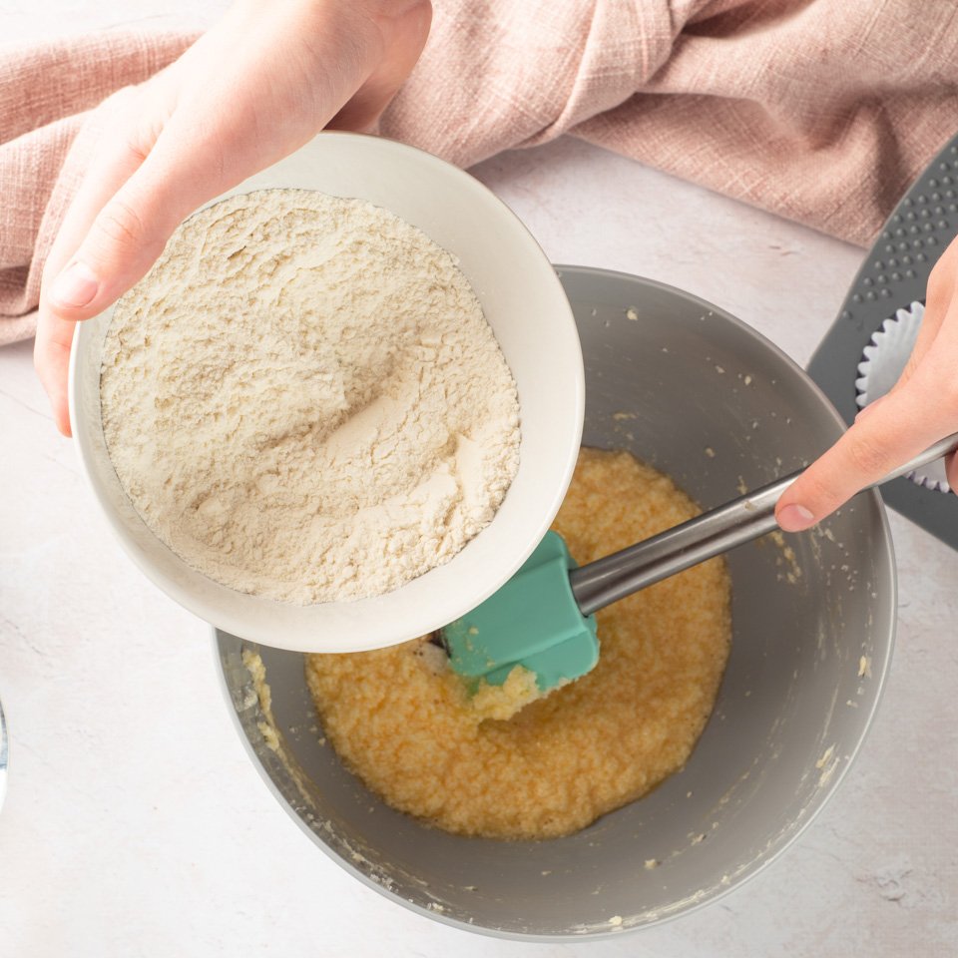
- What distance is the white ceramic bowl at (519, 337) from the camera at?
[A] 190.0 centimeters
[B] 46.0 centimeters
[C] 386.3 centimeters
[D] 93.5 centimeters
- [B] 46.0 centimeters
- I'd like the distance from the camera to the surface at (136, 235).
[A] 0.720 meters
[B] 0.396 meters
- [B] 0.396 meters
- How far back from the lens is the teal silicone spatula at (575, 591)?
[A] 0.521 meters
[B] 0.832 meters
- [A] 0.521 meters
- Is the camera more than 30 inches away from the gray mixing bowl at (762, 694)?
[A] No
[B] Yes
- [A] No
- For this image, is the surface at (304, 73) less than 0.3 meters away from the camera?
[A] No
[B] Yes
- [A] No
